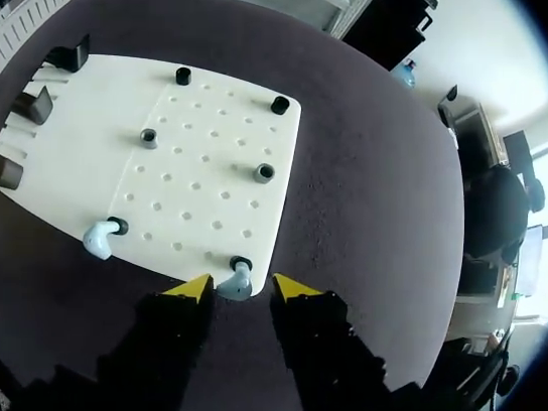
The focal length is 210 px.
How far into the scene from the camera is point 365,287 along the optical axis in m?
0.17

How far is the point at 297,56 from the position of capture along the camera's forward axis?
0.645ft

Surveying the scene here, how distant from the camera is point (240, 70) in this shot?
167 millimetres

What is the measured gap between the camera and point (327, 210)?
0.17 m

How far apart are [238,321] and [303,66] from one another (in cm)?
24.7

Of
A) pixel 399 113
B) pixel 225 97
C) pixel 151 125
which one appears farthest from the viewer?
pixel 399 113

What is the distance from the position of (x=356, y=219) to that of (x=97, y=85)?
0.26m

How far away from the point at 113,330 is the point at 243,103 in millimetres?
199

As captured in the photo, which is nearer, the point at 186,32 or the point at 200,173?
the point at 200,173

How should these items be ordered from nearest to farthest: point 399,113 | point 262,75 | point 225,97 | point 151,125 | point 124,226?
point 124,226
point 151,125
point 225,97
point 262,75
point 399,113

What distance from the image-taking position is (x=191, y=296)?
0.08m

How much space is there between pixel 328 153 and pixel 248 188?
0.08 metres

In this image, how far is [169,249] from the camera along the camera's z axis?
4.69 inches

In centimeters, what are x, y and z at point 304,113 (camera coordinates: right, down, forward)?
(3.0, -8.4, 18.1)

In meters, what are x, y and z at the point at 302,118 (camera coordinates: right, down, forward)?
(0.027, -0.077, 0.179)

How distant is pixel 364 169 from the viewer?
0.19m

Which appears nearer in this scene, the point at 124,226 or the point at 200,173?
the point at 124,226

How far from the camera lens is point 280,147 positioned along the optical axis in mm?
157

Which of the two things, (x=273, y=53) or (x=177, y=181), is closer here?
(x=177, y=181)

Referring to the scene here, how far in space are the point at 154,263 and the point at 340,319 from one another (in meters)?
0.11

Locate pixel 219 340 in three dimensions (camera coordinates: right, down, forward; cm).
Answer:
(-3.5, 9.6, 12.4)

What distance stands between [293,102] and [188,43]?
0.408ft

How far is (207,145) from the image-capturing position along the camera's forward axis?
13.8 cm
